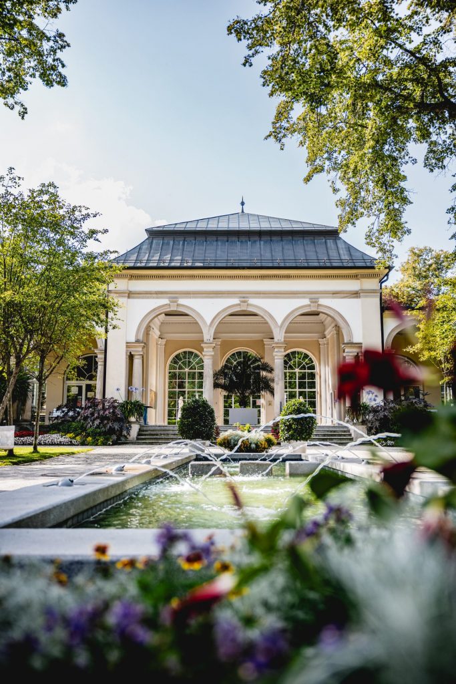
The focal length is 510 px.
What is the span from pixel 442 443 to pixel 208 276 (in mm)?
18811

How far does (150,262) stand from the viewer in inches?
790

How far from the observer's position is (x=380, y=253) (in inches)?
445

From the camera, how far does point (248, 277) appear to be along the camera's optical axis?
1961 cm

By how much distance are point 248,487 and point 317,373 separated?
16.8m

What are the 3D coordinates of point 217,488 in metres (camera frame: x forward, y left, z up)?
(6.60, 0.14, -1.89)

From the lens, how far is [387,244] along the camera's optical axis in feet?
36.5

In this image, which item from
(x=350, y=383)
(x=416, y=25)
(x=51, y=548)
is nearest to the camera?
(x=350, y=383)

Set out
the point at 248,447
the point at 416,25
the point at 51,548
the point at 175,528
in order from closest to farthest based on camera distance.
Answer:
the point at 51,548
the point at 175,528
the point at 416,25
the point at 248,447

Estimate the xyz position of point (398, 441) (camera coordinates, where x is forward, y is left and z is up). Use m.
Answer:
(1.50, -0.50, -0.29)

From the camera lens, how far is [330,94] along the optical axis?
8.84 m

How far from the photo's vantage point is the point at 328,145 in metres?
10.2

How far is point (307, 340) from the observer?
23.6 metres

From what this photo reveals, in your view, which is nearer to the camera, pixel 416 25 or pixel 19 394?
pixel 416 25

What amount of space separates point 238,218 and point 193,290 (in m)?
5.47

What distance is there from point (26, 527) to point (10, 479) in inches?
149

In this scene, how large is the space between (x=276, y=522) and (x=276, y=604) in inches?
10.2

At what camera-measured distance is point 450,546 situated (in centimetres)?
107

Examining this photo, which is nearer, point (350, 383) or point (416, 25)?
point (350, 383)

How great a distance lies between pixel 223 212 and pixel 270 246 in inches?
187

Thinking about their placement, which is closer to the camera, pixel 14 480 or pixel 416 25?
pixel 14 480

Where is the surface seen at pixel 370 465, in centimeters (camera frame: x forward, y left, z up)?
(661, -184, -160)

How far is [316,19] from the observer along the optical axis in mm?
8234
